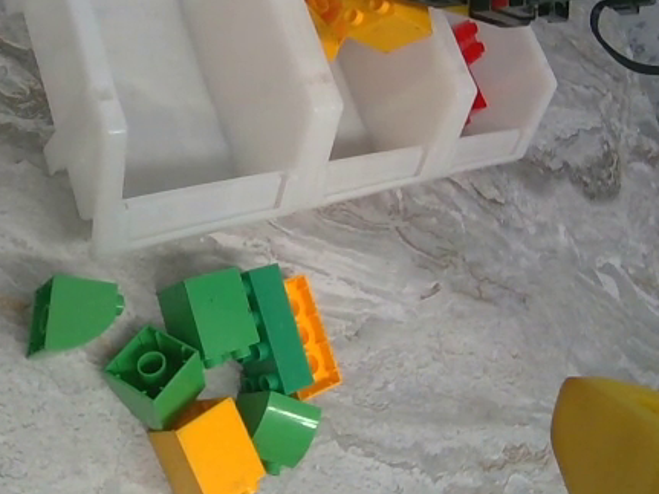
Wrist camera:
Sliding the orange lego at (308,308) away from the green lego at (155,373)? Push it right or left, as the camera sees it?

Right

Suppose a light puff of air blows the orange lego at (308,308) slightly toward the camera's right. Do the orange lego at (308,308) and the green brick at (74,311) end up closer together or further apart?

Further apart

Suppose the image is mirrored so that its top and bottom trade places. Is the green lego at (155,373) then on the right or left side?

Left

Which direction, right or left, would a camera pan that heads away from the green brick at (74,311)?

Right

